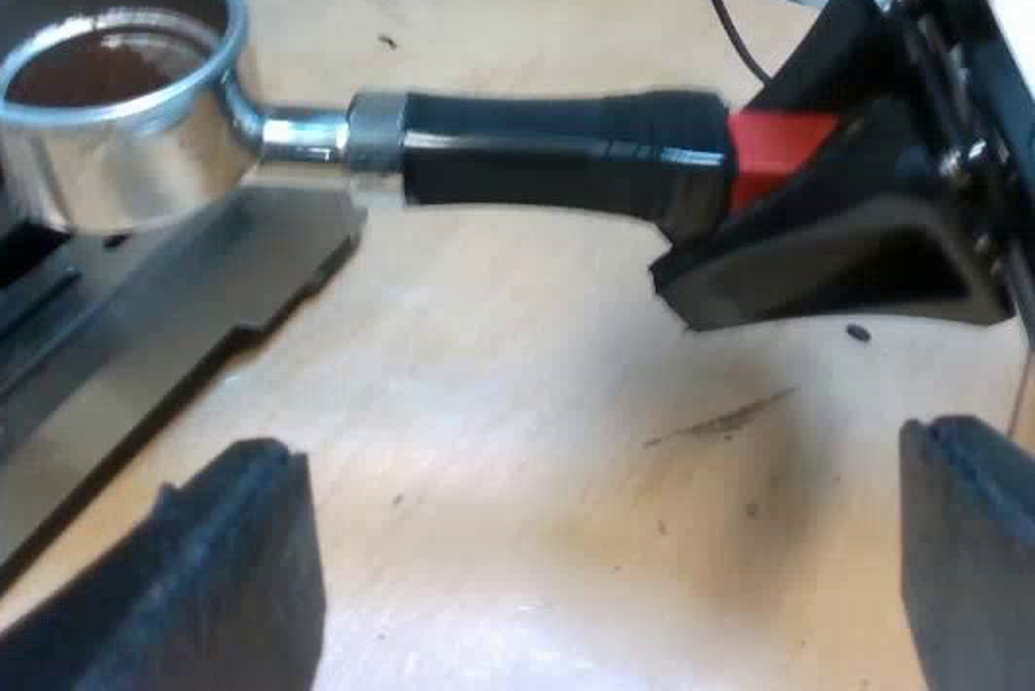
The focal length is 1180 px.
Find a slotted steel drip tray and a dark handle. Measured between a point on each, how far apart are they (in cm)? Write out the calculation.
Slotted steel drip tray: at (76, 335), depth ≈ 34.2 cm
Dark handle: at (648, 156), depth ≈ 24.3 cm
Offset across the image ≈ 16.5 cm
Depth offset = 34.2 - 24.3 = 9.9 cm
Straight-line distance = √(offset across the image² + depth offset²) = √(16.5² + 9.9²) = 19.2 cm
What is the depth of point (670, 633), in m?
0.352
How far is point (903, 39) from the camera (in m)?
0.237
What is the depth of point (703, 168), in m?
0.241
